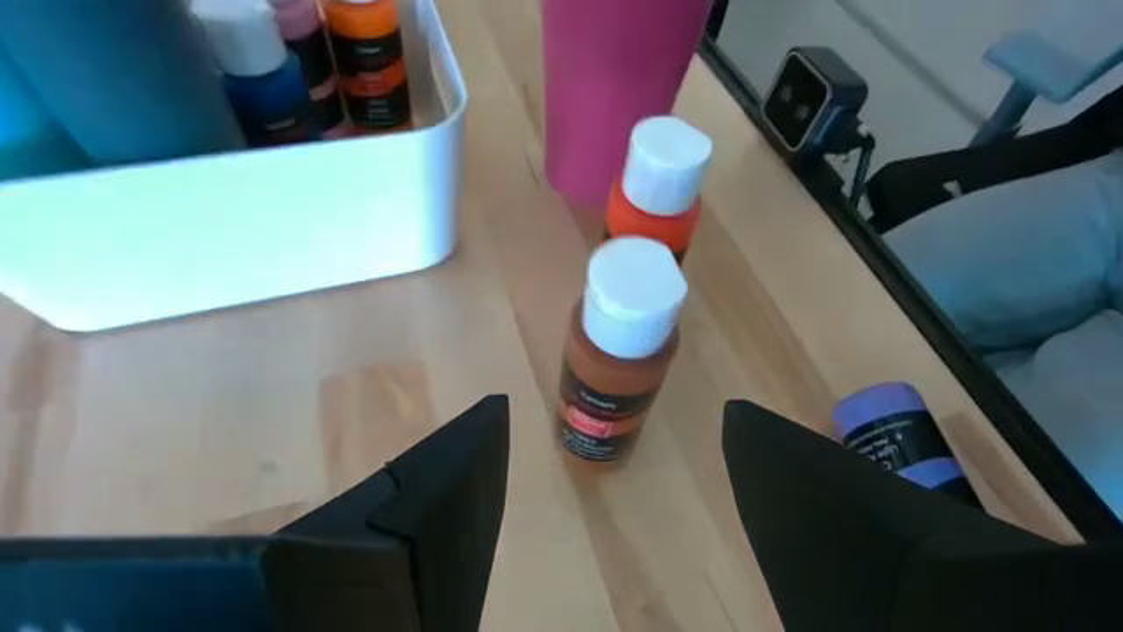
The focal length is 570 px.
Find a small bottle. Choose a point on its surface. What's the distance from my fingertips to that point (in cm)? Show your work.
Where the fingertips would meet: at (619, 420), depth ≈ 11.0 cm
Small bottle: at (622, 341), depth ≈ 15.1 cm
Ahead = object depth − fingertip depth = 15.1 − 11.0 = 4.1 cm
Right of the fingertips ≈ 0.5 cm
Down from the fingertips ≈ -1.4 cm
Straight-line distance = √(ahead² + right² + down²) = √(4.1² + 0.5² + (-1.4)²) = 4.4 cm
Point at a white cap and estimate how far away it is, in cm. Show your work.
Location: (672, 148)
Edge pixels: (649, 213), (680, 119)
Size in the image = √((680 − 649)² + (213 − 119)²) = 99 px
True size ≈ 3.3 cm
Depth = focal length × true size / size in the image = 570 × 3.3 / 99 = 19.0 cm
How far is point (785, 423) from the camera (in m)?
0.092
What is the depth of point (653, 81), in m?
0.244
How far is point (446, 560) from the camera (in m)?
0.069
